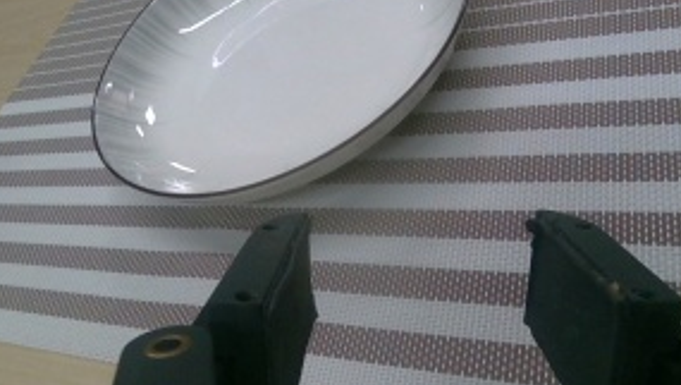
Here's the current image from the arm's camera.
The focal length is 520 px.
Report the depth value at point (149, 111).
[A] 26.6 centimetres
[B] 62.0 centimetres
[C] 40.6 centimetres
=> [A]
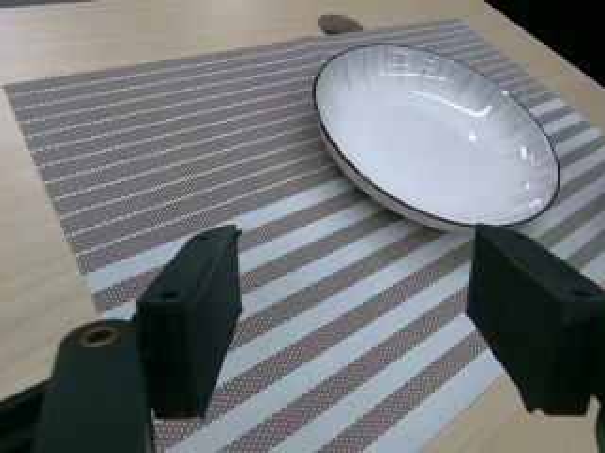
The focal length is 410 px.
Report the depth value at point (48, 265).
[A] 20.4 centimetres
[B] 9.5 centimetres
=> [A]
